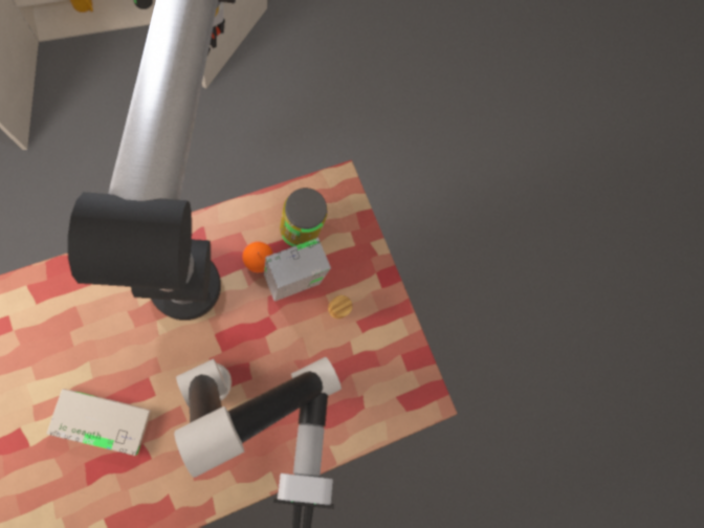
| est. distance the jar at column 303, row 216 to point column 321, row 383 | 301 mm |
| estimated depth of point column 180, row 436 | 616 mm |
| viewer distance to point column 321, row 383 | 864 mm |
| estimated depth of the jar at column 303, row 216 | 972 mm |
| distance camera to the cylinder at column 339, row 307 | 1053 mm |
| true distance point column 217, row 187 to the box at column 99, row 421 | 950 mm |
| closer: the box at column 99, row 421 or point column 237, row 422 | Point column 237, row 422 |
| depth reading for point column 217, row 187 | 1742 mm |
